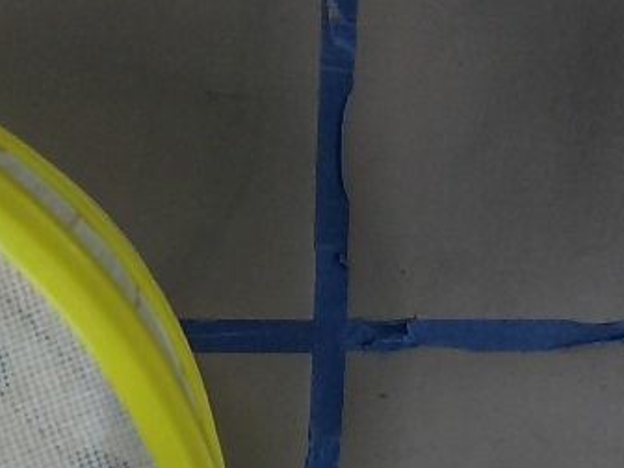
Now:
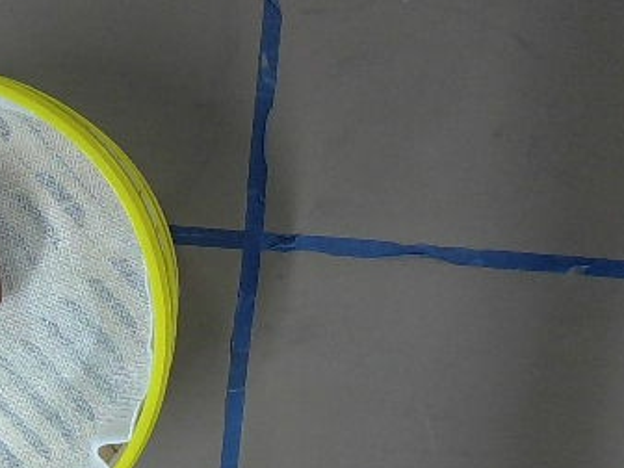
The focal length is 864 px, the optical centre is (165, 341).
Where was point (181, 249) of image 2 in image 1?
[206, 365]
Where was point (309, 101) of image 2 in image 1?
[419, 77]
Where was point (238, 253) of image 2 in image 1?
[305, 360]
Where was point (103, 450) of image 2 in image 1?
out of view
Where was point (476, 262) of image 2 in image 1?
out of view
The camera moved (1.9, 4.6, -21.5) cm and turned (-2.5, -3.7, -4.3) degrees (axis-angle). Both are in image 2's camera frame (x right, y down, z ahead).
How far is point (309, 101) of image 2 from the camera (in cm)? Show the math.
In image 1: (419, 77)
Lens distortion: small
Without the rotation = (419, 77) rotated by (2.5, 3.7, 4.3) degrees = (506, 52)
Shift in x = 506 - 309 = 197 px
Pixels from centre = 506 - 165 = 341 px
Depth = (focal length * move right - pixels from centre * move ahead) / shift = (864 * 1.9 - 341 * (-21.5)) / 197 = (1641.6 - (-7331.5)) / 197 = 8973.1 / 197 = 45.5 cm
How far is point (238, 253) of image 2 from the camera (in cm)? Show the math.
In image 1: (305, 360)
Lens distortion: small
Without the rotation = (305, 360) rotated by (2.5, 3.7, 4.3) degrees = (362, 335)
Shift in x = 362 - 238 = 124 px
Pixels from centre = 362 - 165 = 197 px
Depth = (focal length * move right - pixels from centre * move ahead) / shift = (864 * 1.9 - 197 * (-21.5)) / 124 = (1641.6 - (-4235.5)) / 124 = 5877.1 / 124 = 47.4 cm
